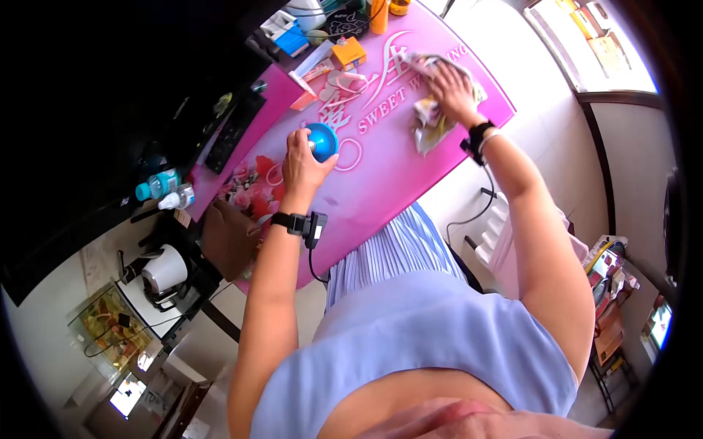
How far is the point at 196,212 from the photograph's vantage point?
0.38 meters

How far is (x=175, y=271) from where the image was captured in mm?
579

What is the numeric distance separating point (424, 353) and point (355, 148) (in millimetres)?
431

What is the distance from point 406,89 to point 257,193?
44.6 cm

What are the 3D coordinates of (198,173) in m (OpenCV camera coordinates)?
(-0.259, -0.096, 0.350)

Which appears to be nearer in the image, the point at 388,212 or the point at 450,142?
the point at 450,142

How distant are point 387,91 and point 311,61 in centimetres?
18.1

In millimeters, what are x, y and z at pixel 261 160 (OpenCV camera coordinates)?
(-194, -163, 524)

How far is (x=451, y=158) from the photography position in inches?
17.89

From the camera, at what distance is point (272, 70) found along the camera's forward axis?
0.27 meters

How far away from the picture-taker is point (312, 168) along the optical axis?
1.284ft

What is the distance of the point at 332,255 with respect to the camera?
1.907 ft

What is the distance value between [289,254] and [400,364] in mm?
258

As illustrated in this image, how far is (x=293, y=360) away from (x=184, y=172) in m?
0.38

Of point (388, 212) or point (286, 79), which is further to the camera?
point (388, 212)

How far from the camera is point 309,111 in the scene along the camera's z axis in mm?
467

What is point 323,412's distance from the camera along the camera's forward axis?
0.477 feet

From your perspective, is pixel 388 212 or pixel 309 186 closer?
pixel 309 186

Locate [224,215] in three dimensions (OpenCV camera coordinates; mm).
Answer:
(-306, -27, 546)

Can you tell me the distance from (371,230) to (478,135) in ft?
1.09

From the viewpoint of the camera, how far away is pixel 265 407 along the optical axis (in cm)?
15.1

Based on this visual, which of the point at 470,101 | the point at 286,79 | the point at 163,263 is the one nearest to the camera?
the point at 286,79

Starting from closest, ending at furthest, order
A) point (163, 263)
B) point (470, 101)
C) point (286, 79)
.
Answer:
1. point (286, 79)
2. point (470, 101)
3. point (163, 263)
